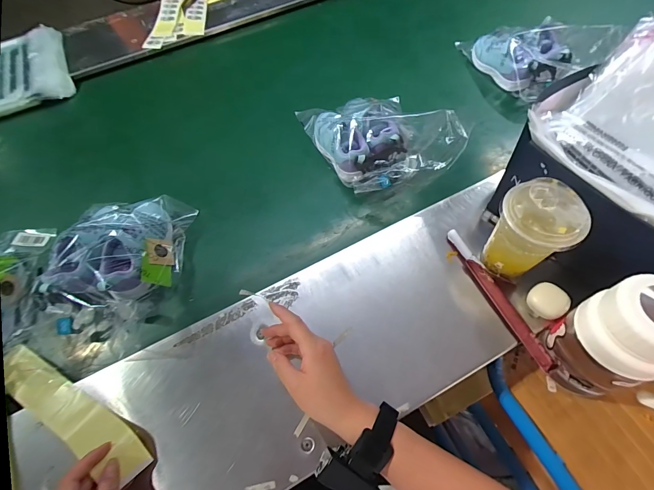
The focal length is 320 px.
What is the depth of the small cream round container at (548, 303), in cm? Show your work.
Endpoints: (525, 301), (571, 301)
Real span ≈ 6.4 cm
Span in pixels = 571 − 525 = 46 px
Distance from the camera = focal length × real span ÷ span in pixels = 320 × 6.4 ÷ 46 = 44.5 cm
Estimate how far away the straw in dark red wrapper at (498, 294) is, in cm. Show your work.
Endpoints: (448, 231), (551, 370)
Real span ≈ 24.5 cm
Span in pixels = √((551 − 448)² + (370 − 231)²) = 173 px
Distance from the camera = focal length × real span ÷ span in pixels = 320 × 24.5 ÷ 173 = 45.3 cm
